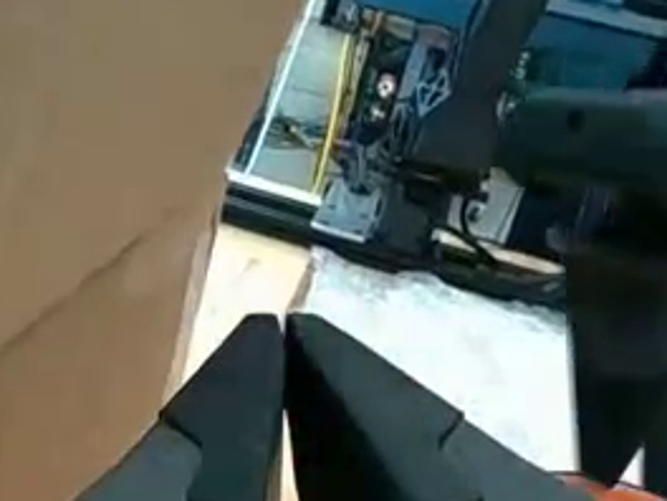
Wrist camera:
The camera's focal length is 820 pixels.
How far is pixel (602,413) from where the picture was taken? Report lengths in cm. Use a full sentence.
Looking through the camera, pixel (602,413) is about 26.8 centimeters away.

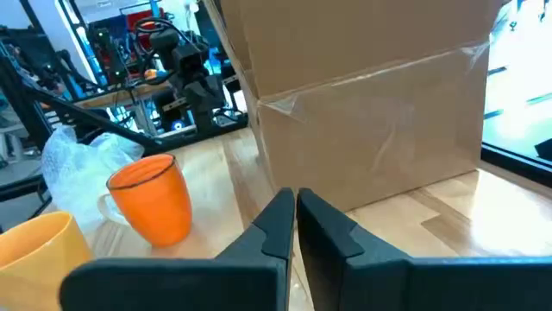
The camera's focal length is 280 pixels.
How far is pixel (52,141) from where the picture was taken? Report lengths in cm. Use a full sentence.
Looking through the camera, pixel (52,141) is about 52.9 centimeters away.

